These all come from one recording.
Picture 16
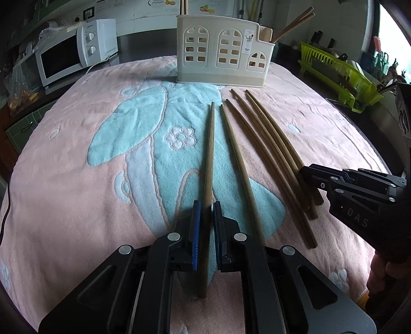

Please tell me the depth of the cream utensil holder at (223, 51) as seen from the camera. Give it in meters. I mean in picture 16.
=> 0.237
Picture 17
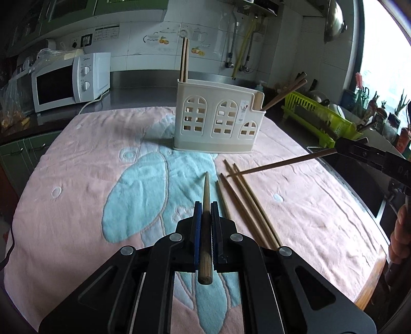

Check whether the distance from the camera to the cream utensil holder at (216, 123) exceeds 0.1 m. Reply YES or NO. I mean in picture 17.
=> YES
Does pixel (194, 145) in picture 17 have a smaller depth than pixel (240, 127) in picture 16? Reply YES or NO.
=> NO
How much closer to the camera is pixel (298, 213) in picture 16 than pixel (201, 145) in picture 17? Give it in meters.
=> 0.206
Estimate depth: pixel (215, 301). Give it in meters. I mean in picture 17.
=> 0.126
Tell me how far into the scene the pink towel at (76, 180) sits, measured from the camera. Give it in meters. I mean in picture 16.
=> 0.130
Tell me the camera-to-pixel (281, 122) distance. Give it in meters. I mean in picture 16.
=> 0.225
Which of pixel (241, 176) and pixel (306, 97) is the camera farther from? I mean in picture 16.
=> pixel (306, 97)
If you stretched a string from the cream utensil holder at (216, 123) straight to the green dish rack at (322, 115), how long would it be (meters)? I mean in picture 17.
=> 0.615
